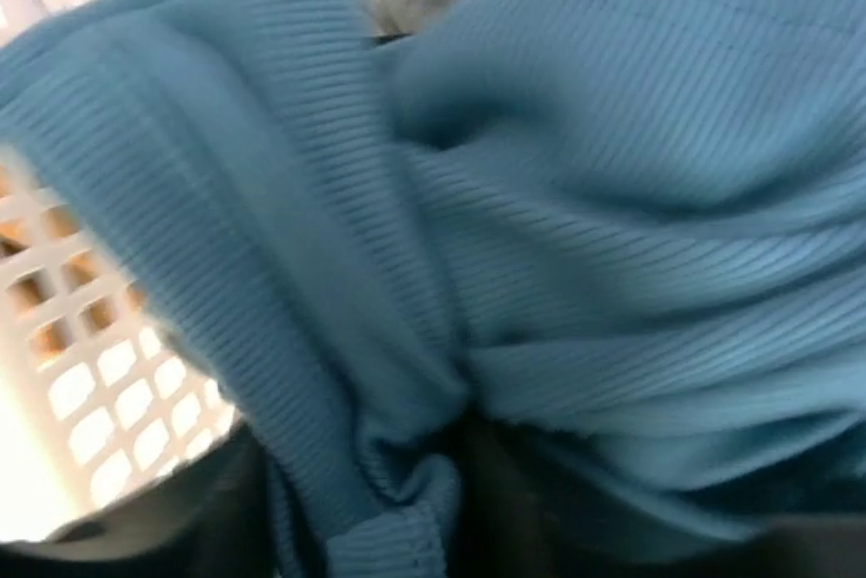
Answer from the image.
**Question:** If someone looks at this photo as it is, which side, left or right, should they search for the teal garment @ (x=595, y=213)?
**Answer:** right

**Question:** Should a planner that only sees the right half of the picture be able to grasp the white basket @ (x=32, y=444)?
**Answer:** no

**Question:** Trimming one side off the image so that the part of the white basket @ (x=32, y=444) is cut out, which side goes, the right or left?
**Answer:** left

